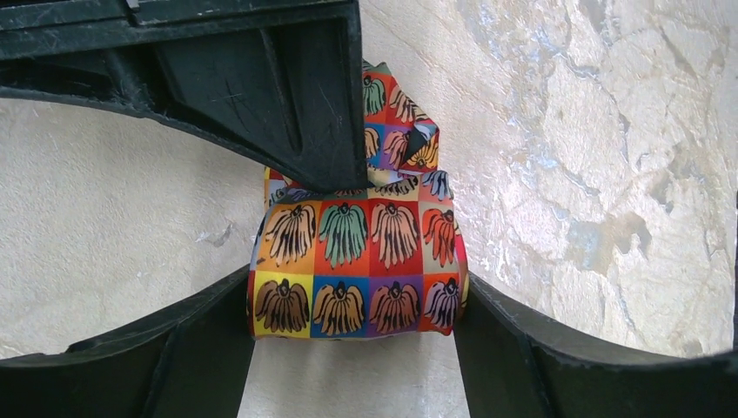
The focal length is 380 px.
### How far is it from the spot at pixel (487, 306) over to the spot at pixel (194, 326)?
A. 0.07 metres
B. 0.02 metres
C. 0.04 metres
A.

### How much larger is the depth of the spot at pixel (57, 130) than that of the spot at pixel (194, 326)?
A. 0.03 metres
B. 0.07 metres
B.

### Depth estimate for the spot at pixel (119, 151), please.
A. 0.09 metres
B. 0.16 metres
B.

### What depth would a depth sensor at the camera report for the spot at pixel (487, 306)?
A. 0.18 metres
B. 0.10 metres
B.

